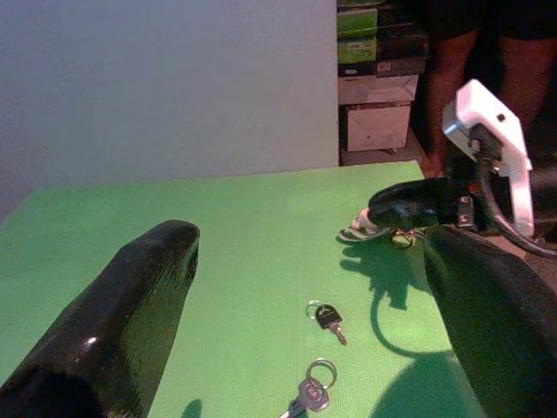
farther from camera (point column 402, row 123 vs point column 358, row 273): Point column 402, row 123.
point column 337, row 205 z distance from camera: 448 millimetres.
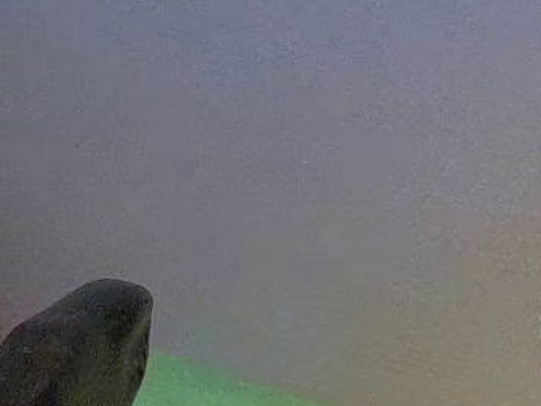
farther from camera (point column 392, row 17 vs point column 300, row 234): Point column 300, row 234.
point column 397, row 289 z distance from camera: 512 millimetres.
